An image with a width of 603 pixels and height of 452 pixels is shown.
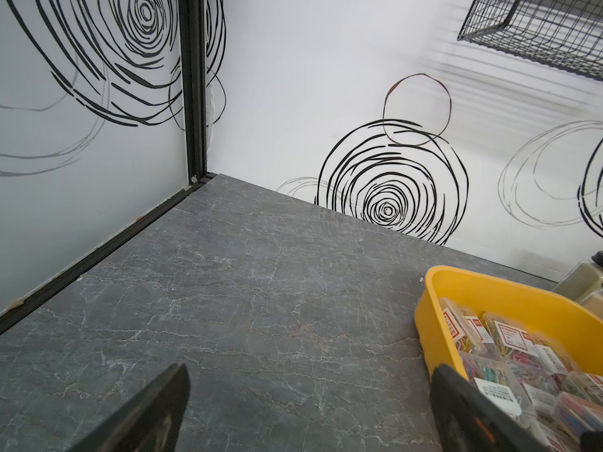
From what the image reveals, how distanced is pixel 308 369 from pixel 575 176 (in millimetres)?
574

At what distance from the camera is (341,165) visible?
53.9cm

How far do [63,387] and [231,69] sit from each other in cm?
51.0

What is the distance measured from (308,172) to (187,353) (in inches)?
15.92

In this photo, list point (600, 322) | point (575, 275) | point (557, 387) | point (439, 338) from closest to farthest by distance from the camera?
1. point (439, 338)
2. point (557, 387)
3. point (600, 322)
4. point (575, 275)

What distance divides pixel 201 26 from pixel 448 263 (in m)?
0.602

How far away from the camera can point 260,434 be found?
21.4cm

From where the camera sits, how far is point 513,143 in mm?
448

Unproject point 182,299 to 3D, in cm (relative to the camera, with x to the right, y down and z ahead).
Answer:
(-13.9, 8.1, 30.0)

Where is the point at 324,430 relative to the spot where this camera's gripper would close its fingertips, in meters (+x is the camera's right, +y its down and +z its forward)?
(0.017, 0.121, 0.130)

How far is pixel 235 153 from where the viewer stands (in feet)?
1.896

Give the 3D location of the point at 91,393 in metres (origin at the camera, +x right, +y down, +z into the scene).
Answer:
(-0.174, 0.130, 0.214)

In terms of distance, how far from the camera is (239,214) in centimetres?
45.7

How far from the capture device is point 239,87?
1.702 ft

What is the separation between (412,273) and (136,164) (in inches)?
19.44

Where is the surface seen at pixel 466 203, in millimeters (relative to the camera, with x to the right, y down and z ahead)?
(345, -44, 515)

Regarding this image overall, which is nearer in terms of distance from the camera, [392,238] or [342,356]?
[342,356]

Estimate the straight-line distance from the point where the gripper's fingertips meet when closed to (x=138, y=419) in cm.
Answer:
5.4

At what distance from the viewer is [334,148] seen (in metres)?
0.528

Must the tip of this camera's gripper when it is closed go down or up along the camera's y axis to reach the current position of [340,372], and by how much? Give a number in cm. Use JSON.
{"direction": "down", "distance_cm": 9.6}

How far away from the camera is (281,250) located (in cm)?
40.5

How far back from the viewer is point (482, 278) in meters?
0.334

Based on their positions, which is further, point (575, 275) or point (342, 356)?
point (575, 275)

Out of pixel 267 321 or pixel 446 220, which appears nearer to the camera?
pixel 267 321

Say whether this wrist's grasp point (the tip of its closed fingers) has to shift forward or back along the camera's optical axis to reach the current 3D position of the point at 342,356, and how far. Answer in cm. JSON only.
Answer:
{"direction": "forward", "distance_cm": 18.9}

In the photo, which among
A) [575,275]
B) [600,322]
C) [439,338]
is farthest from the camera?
[575,275]

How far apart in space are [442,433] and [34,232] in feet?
1.410
